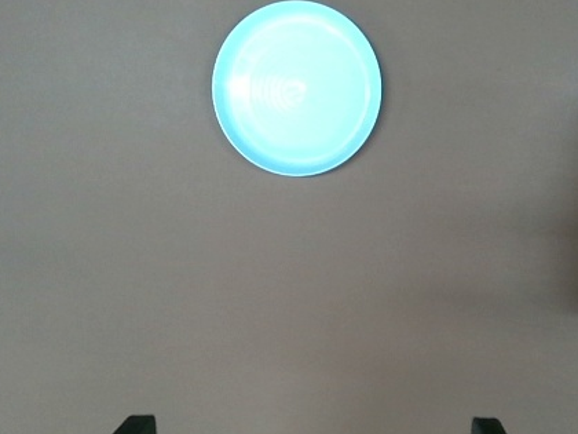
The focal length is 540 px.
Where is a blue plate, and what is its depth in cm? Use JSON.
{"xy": [297, 81], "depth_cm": 58.7}
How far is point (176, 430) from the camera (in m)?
0.69
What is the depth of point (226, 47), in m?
0.58
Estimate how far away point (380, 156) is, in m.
0.61
